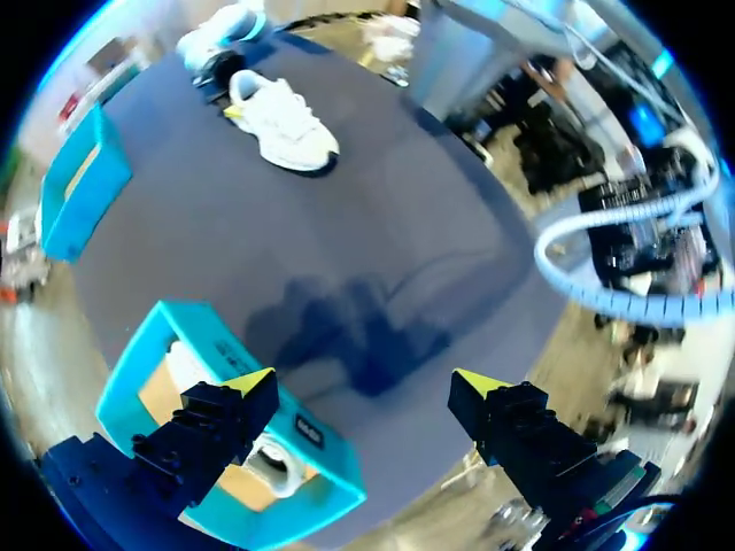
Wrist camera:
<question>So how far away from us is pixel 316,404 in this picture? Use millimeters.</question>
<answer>368</answer>
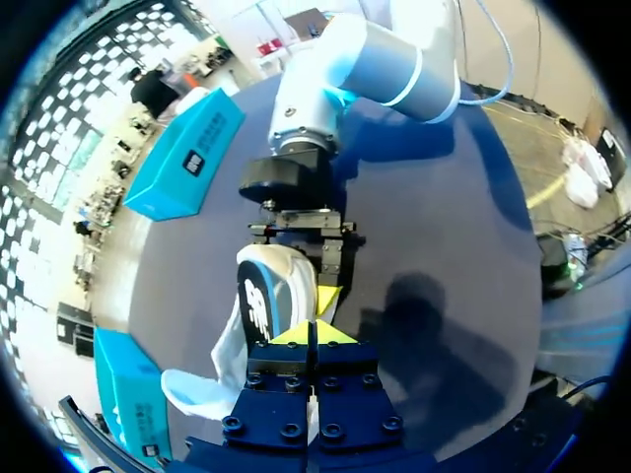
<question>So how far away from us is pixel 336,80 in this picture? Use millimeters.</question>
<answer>177</answer>
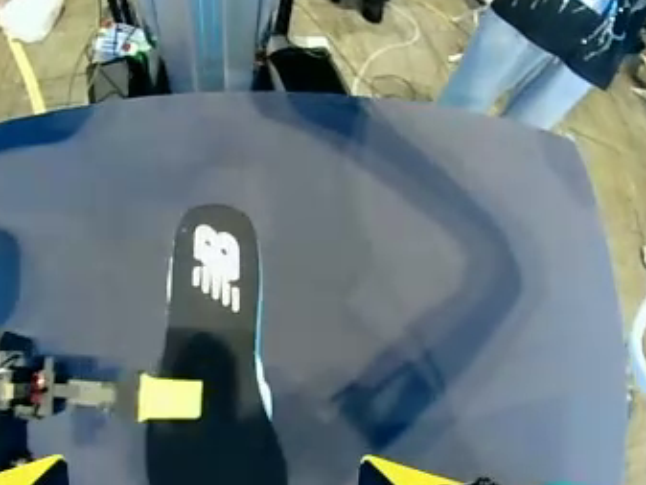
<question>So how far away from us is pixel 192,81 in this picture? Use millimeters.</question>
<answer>929</answer>
